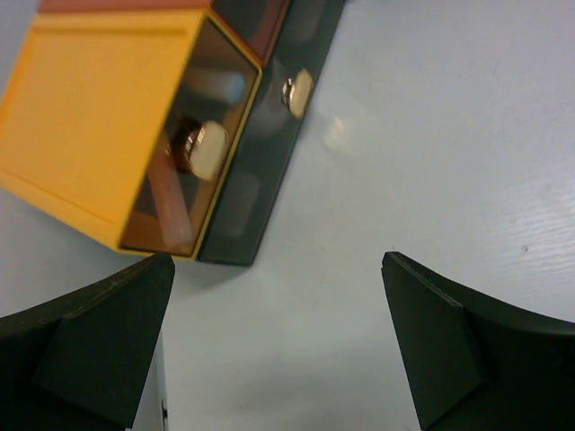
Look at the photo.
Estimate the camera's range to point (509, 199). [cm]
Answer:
25 centimetres
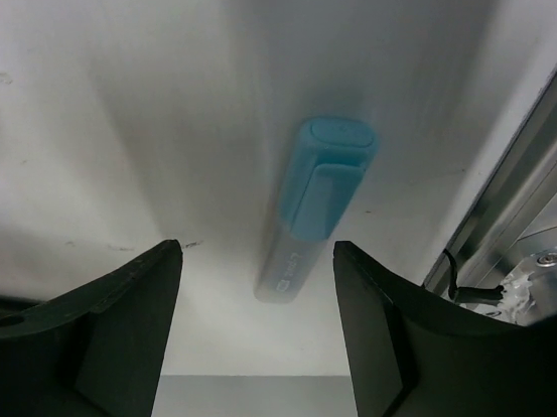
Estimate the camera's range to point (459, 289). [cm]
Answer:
19 centimetres
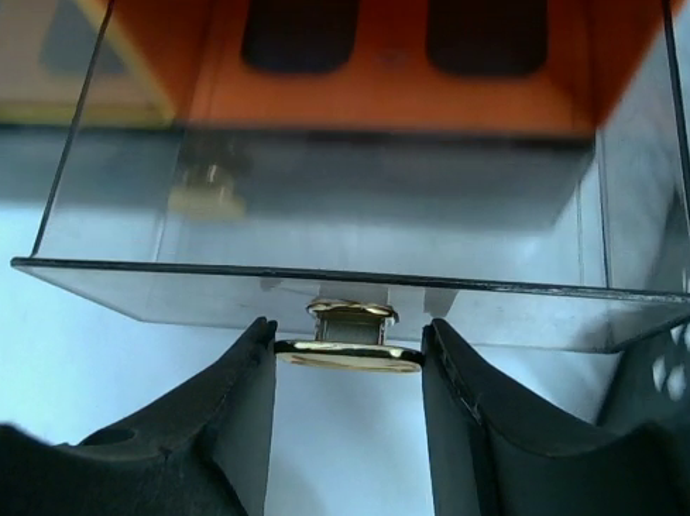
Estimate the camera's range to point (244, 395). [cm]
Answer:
10 centimetres
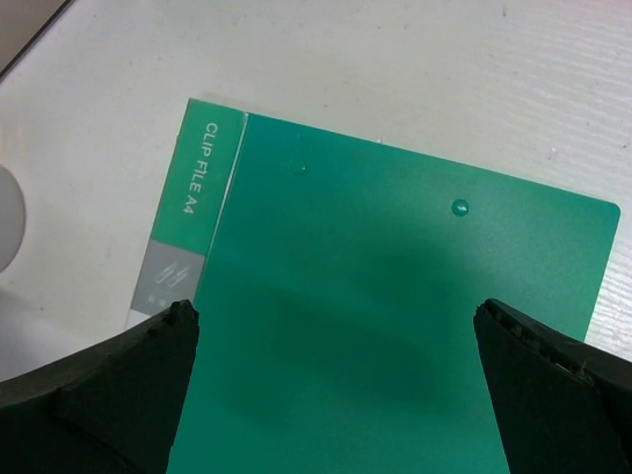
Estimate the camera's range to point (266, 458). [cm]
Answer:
25 centimetres
